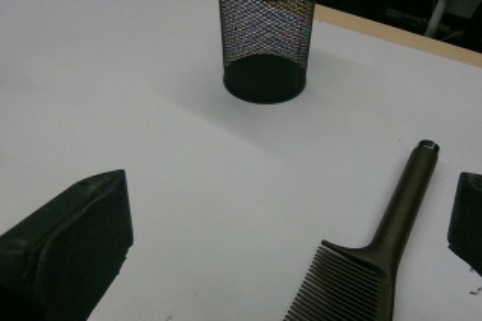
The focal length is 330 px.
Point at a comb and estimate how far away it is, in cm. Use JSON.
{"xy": [364, 265], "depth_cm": 18.7}
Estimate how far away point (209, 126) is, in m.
0.283
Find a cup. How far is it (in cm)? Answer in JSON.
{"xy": [267, 38], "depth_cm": 26.2}
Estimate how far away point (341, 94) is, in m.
0.320
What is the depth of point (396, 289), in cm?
18.8
